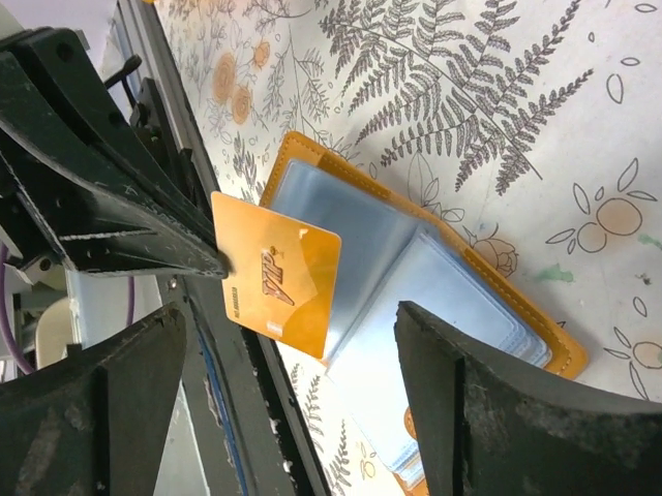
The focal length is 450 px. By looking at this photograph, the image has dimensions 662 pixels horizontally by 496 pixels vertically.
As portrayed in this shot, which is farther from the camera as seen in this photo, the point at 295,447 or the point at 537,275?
the point at 295,447

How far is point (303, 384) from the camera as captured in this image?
0.881 ft

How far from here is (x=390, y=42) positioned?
0.22 meters

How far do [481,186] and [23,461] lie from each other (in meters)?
0.17

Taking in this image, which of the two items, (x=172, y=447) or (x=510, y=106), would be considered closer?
(x=510, y=106)

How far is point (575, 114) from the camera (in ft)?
0.52

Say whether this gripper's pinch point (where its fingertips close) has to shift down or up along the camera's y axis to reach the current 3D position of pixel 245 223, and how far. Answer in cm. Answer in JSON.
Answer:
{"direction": "up", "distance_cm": 2.9}

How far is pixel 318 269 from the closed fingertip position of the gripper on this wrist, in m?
0.03

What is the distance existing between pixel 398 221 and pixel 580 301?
0.07 m

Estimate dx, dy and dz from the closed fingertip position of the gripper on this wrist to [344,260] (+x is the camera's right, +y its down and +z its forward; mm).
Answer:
(20, -14, 61)

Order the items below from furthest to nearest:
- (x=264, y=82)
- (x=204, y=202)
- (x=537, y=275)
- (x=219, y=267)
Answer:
(x=204, y=202)
(x=264, y=82)
(x=219, y=267)
(x=537, y=275)

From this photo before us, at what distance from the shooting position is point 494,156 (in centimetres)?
18.0

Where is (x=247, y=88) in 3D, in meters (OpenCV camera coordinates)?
(-0.061, -0.117, 0.323)

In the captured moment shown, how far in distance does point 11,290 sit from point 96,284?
1828mm

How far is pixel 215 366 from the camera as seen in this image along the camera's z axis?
0.35 meters

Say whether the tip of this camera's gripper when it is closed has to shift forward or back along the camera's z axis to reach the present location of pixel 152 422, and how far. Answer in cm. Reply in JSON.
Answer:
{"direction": "back", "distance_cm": 4.0}

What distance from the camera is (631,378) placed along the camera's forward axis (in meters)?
0.14

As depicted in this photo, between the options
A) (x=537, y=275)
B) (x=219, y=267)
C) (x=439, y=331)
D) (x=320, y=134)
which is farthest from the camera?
(x=320, y=134)

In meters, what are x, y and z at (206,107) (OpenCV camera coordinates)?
(-0.107, -0.120, 0.375)

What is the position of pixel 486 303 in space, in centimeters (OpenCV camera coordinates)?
(5.6, 2.0, 16.8)

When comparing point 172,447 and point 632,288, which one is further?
point 172,447

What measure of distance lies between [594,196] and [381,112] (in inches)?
4.20

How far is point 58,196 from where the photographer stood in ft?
0.61

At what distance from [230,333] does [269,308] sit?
0.15 metres

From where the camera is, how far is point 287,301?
190mm

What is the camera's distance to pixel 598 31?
6.05 inches

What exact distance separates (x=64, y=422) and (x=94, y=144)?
0.482 ft
